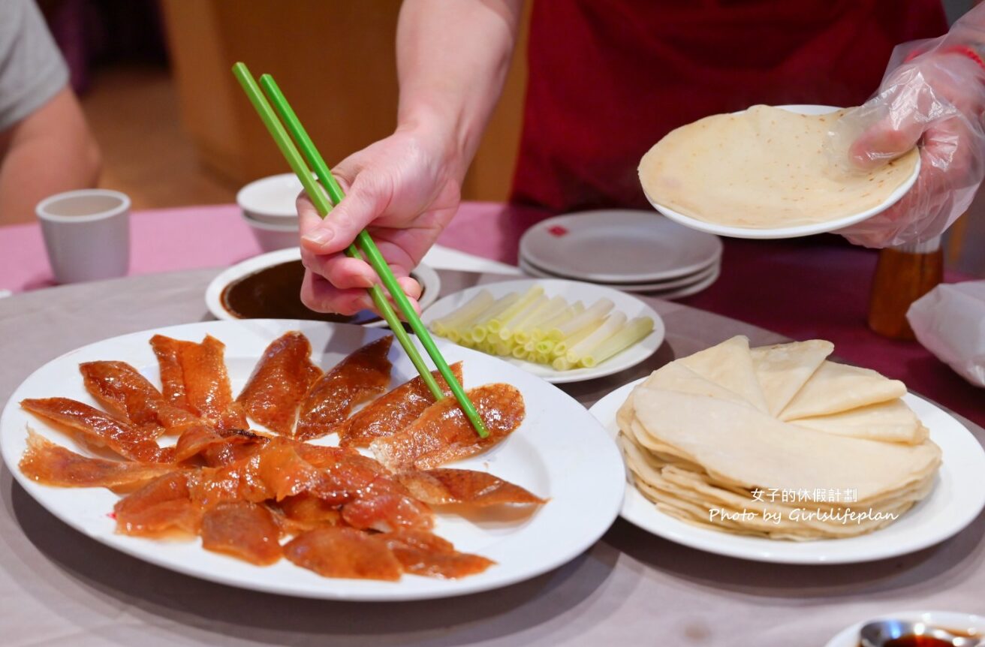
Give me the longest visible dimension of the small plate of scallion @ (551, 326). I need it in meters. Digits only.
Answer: 0.153
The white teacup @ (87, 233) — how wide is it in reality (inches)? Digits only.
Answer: 2.7
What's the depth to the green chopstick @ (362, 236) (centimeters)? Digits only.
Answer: 86.1
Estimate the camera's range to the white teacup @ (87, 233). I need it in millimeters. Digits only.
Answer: 1048
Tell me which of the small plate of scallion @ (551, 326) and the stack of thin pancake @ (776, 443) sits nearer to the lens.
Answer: stack of thin pancake
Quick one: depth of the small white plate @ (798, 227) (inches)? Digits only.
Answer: 31.2
